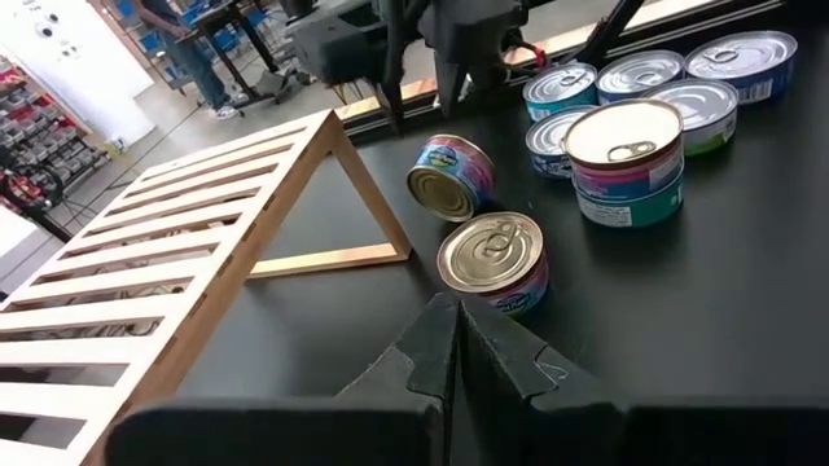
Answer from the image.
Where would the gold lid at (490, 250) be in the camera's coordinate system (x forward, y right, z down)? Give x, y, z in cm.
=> (33.9, 5.8, 1.1)
